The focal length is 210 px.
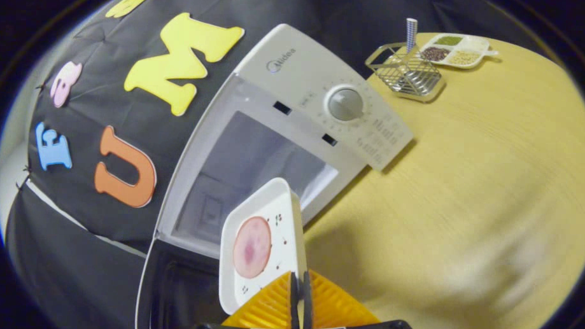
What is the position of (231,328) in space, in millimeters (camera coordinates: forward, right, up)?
(54, -25, -73)

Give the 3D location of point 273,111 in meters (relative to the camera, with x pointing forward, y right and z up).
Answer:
(0.242, -0.023, 0.074)

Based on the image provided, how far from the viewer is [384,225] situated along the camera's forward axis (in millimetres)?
232

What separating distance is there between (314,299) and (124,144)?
72.9cm

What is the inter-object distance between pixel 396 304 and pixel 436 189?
0.520 feet

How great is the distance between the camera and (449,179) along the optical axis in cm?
19.2

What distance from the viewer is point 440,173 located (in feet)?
0.680

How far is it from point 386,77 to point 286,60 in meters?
0.268

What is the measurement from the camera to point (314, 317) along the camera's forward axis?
7.2cm

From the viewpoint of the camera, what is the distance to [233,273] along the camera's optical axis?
0.677 ft

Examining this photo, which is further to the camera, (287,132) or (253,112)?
(287,132)

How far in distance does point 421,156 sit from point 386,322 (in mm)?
254

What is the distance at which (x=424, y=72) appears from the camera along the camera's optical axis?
276 millimetres

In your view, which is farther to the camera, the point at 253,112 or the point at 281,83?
the point at 253,112

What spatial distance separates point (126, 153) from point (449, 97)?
2.790ft

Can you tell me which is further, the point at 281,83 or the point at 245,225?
the point at 245,225

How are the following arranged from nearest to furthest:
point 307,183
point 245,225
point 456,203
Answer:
1. point 456,203
2. point 245,225
3. point 307,183

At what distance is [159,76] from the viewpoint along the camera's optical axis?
0.491m

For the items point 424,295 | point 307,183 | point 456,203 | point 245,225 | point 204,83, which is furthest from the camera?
point 204,83

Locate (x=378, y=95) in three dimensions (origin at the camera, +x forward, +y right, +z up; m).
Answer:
(0.222, 0.103, 0.099)

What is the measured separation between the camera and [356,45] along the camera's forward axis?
52.8 centimetres

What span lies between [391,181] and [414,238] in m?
0.102

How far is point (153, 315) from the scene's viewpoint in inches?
6.11
